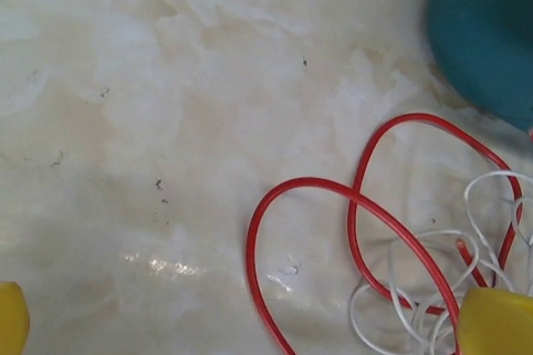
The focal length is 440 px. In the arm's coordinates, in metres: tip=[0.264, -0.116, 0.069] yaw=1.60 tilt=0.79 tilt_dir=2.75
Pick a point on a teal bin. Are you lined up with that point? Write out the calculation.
Teal bin: at (510, 45)
Where the gripper would land, going straight down: (176, 290)
Gap right in the picture ≈ 0.112 m
Gap up in the picture ≈ 0.088 m
Picture right, in the arm's axes = (cos(yaw), sin(yaw)) = (cos(1.60), sin(1.60)) = (-0.029, 1.000)
Picture up, in the arm's axes = (-sin(yaw), cos(yaw)) = (-1.000, -0.029)
Move = gap right × picture right + gap up × picture up = 0.112 × (-0.029, 1.000) + 0.088 × (-1.000, -0.029) = (-0.091, 0.109) m
Goal = tip + move = (0.264, -0.116) + (-0.091, 0.109) = (0.173, -0.007) m
Distance to move = √((-0.091)² + 0.109²) = 0.142 m
Lined up (within 0.02 m)? 0.142 ≥ 0.02, so no
